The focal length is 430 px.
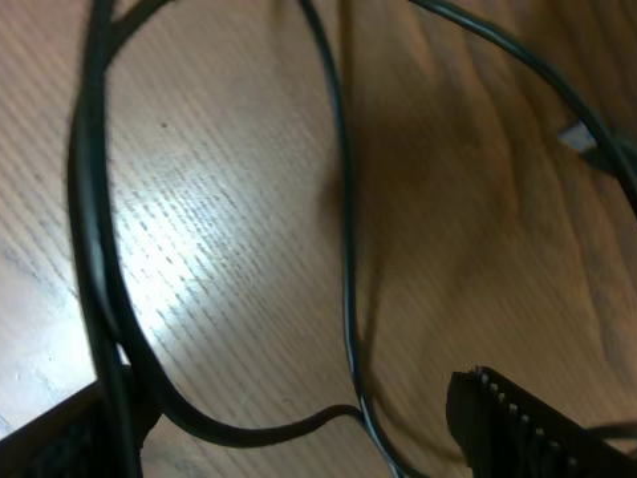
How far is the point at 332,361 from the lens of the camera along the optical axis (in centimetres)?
19.4

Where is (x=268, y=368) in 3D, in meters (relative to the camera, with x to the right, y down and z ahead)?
(-0.023, 0.059, 0.196)

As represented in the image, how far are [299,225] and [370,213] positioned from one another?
0.097 feet

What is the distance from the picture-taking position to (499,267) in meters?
0.182

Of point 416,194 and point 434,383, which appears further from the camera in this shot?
point 434,383

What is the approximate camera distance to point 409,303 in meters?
0.186

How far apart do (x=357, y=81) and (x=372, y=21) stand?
21 millimetres

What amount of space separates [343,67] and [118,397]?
0.134 meters

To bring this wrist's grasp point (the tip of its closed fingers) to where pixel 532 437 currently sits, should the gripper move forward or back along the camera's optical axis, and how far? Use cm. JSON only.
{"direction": "back", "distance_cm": 2.5}

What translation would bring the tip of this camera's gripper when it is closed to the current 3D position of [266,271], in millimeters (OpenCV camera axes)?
(-19, -20, 89)

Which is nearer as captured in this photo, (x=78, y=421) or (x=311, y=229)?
(x=78, y=421)

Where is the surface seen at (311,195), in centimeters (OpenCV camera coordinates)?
(-0.3, -1.7, 17.5)

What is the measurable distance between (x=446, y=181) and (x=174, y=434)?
0.172 m

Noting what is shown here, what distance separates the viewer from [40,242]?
0.597ft

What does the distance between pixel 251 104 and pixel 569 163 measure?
0.126 m

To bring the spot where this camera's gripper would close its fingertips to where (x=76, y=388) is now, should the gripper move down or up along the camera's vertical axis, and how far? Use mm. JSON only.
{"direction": "down", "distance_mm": 37}

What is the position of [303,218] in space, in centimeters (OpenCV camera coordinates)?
(-0.6, -0.8, 17.8)

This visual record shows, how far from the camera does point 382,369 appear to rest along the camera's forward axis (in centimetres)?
19.5

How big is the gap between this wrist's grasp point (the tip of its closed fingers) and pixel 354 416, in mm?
119

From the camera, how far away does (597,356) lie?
192 mm

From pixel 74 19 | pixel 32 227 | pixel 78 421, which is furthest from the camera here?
pixel 32 227

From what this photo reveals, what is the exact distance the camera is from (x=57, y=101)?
0.167 meters

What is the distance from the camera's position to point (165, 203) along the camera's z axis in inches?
6.95

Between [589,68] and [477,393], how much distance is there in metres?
0.137

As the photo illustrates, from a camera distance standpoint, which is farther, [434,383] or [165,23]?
[434,383]

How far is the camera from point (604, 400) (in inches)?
7.78

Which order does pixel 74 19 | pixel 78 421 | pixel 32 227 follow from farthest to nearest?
pixel 32 227
pixel 74 19
pixel 78 421
